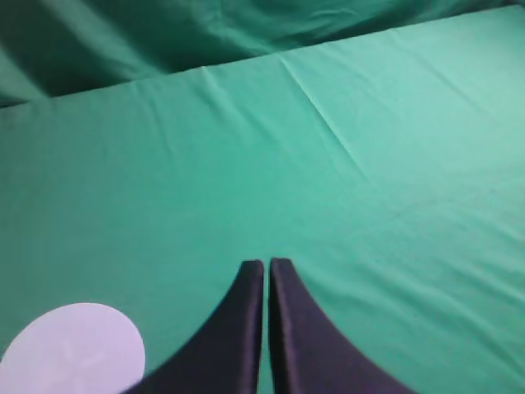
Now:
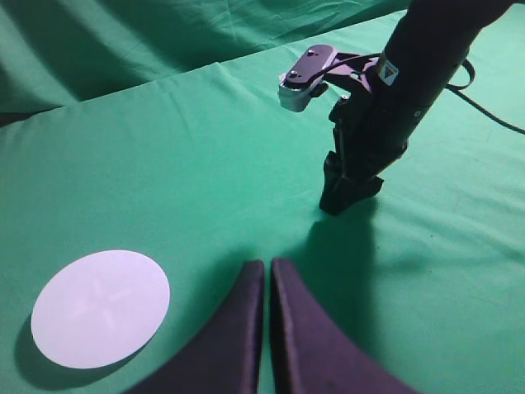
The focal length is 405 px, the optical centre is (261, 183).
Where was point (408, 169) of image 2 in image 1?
[396, 231]
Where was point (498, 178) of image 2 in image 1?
[482, 252]
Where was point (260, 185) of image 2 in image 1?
[244, 232]
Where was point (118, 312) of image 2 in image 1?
[87, 384]
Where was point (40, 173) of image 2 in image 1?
[1, 190]
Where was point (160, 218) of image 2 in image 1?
[135, 264]
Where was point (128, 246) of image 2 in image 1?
[99, 297]
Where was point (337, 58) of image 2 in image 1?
moved
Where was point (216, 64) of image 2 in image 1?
[202, 68]
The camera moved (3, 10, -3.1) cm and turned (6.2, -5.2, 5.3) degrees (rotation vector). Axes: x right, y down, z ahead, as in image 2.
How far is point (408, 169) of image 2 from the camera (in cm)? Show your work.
In image 1: (396, 231)
Lens distortion: small
Without the rotation = (396, 231) rotated by (-6.2, 5.2, -5.3) degrees = (447, 264)
Parallax in y = 264 - 169 = 95 px
Pixels from centre = 264 - 183 = 81 px
Depth = (focal length * move down - pixels from centre * move ahead) / parallax = (405 * 10 - 81 * (-3.1)) / 95 = (4050 - (-251.1)) / 95 = 4301.1 / 95 = 45.3 cm
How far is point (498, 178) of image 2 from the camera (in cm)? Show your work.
In image 1: (482, 252)
Lens distortion: small
Without the rotation = (482, 252) rotated by (-6.2, 5.2, -5.3) degrees = (546, 279)
Parallax in y = 279 - 178 = 101 px
Pixels from centre = 279 - 183 = 96 px
Depth = (focal length * move down - pixels from centre * move ahead) / parallax = (405 * 10 - 96 * (-3.1)) / 101 = (4050 - (-297.6)) / 101 = 4347.6 / 101 = 43.0 cm
